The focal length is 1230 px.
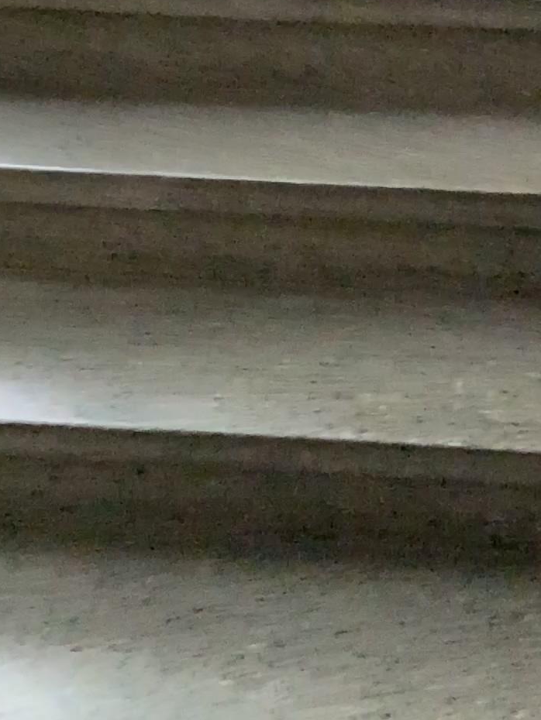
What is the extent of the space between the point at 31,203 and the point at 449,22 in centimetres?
61

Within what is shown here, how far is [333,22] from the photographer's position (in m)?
1.67

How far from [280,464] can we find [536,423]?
271mm

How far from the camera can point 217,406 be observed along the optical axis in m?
1.33

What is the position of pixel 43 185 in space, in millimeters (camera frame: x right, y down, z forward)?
(-281, -216, 1538)

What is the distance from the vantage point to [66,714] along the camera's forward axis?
117cm

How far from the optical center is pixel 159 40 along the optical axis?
1.73 meters

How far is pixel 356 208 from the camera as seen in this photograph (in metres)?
1.49

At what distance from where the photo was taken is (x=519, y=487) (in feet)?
4.20

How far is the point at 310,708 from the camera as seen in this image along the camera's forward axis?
1.16m

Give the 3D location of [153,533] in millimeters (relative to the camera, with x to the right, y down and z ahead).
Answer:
(-127, 189, 1400)

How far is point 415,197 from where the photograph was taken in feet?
4.80

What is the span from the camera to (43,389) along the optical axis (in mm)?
1368

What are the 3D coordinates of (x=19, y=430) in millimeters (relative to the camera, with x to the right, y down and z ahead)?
(-262, 71, 1337)
